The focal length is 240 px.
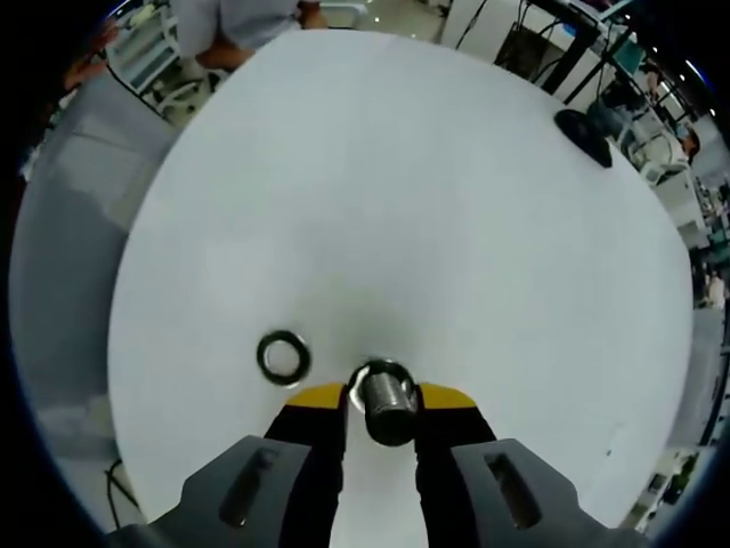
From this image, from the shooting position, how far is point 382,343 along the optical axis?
0.456 ft

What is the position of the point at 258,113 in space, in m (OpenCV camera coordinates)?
(-0.107, -0.154, 0.167)

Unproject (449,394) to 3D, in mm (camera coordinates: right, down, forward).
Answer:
(32, 48, 89)

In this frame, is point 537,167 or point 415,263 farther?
point 537,167

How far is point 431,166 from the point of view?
0.162m

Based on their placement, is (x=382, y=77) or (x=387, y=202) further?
(x=382, y=77)

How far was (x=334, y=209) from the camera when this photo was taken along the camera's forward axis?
0.499ft

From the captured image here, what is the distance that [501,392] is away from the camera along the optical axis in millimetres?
136

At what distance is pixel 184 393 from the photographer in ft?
0.407

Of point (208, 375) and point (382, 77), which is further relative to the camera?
point (382, 77)

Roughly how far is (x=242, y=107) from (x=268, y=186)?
4.67 inches

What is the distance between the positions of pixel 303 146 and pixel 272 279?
0.340 feet

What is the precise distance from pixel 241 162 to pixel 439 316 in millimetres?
187

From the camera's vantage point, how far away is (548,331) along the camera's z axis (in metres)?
0.144

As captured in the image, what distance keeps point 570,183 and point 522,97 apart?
0.130m

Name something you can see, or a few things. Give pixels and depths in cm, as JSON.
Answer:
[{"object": "large bolt", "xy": [388, 402], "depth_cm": 8.3}]

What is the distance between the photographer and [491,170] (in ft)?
0.540

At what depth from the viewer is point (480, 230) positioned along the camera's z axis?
0.154 m
